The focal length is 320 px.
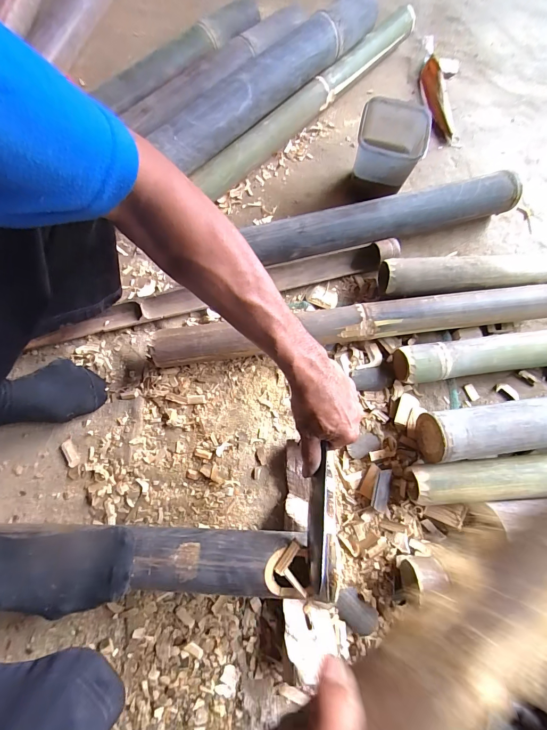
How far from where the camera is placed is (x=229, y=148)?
577mm

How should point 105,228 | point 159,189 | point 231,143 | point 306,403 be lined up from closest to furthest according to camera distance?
point 159,189
point 306,403
point 105,228
point 231,143

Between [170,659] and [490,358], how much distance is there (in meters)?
0.64

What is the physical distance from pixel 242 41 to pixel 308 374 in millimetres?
684

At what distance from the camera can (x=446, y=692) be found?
0.19m

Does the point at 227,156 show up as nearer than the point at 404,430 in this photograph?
No

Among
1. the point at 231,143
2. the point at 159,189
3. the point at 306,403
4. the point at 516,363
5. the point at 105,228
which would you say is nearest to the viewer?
the point at 159,189

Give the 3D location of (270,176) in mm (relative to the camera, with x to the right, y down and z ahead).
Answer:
(-6, -372, 637)

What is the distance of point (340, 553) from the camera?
0.48 m

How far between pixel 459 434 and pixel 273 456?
0.27 metres

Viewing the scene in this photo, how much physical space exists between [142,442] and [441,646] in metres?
0.46

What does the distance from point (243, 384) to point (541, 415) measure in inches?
17.12

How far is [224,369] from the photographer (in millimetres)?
556

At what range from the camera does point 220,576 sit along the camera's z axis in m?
0.39

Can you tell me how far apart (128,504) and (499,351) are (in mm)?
616

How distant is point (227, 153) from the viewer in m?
0.58

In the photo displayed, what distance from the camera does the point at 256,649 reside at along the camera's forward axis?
0.45 meters

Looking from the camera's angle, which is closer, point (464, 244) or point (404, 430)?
point (404, 430)

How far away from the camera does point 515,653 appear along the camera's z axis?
193mm

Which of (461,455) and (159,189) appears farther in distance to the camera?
(461,455)

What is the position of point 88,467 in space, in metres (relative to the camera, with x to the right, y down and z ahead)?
(-0.294, 0.162, 0.513)

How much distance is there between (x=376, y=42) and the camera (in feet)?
1.94

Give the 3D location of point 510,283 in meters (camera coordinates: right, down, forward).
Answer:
(0.383, -0.132, 0.523)
